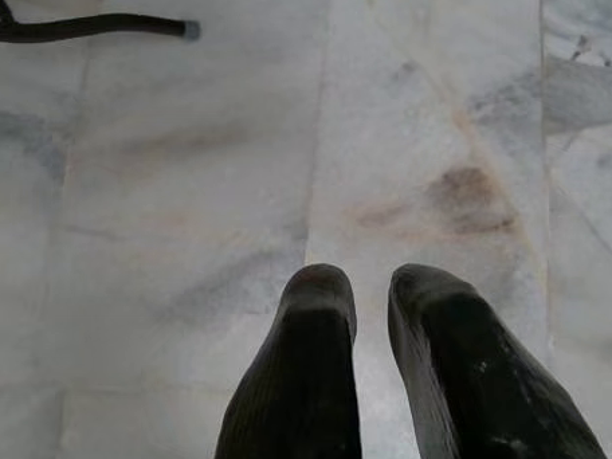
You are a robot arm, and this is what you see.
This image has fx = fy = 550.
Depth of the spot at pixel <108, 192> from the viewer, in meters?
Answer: Somewhere near 0.682m.
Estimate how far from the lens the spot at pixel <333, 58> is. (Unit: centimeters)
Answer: Close to 75.1cm.
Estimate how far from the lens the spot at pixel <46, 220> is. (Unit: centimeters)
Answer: I'd estimate 67.0cm.
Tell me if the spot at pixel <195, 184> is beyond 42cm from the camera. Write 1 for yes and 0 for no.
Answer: 1
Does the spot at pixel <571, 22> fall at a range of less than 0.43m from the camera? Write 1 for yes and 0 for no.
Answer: 0
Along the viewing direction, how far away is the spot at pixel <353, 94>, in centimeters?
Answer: About 73.6cm.
